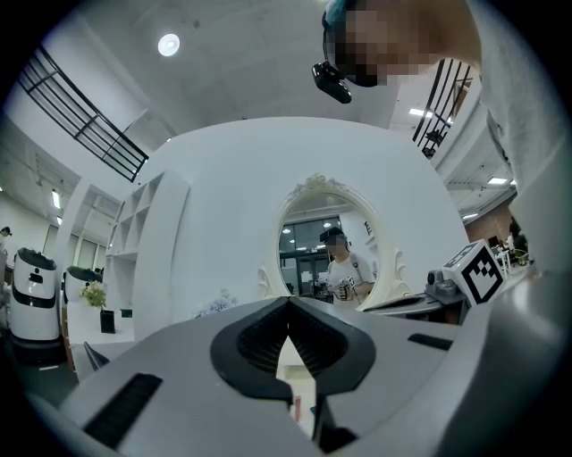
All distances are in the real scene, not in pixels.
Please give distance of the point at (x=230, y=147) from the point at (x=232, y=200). roughly 0.643 meters
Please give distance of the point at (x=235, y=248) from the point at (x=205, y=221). roughly 0.322 meters
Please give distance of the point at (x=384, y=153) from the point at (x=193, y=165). roughly 1.637 meters
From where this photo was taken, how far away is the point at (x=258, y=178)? 0.824 meters.
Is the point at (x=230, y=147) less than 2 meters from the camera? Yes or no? yes
